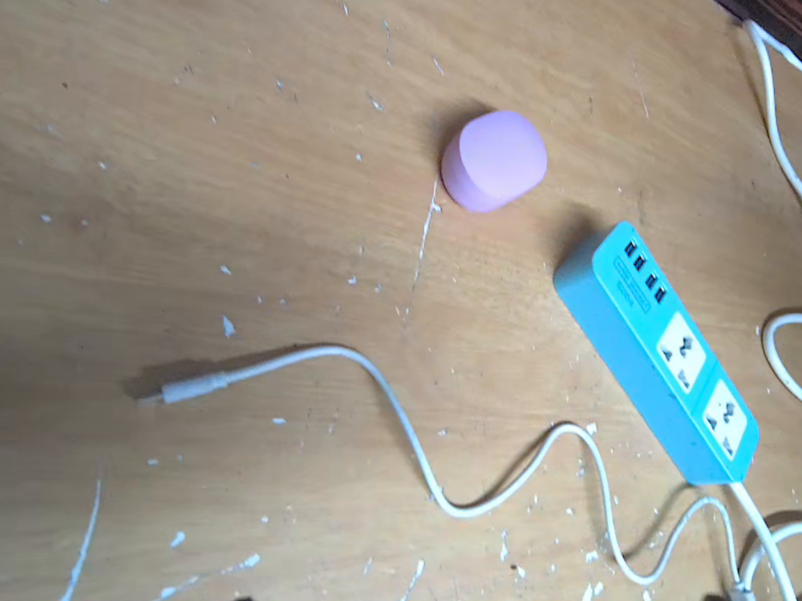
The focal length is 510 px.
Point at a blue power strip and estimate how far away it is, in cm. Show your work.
Position in the image: (612, 286)
Endpoints: (586, 244), (738, 481)
Apparent size = √((738 − 586)² + (481 − 244)²) = 282 px
Actual size ≈ 15.8 cm
Distance from the camera = focal length × actual size ÷ apparent size = 510 × 15.8 ÷ 282 = 28.6 cm
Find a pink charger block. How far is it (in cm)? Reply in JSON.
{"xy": [492, 167], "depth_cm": 25.1}
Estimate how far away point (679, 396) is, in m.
0.28
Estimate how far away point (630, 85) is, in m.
0.38
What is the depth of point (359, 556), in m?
0.20
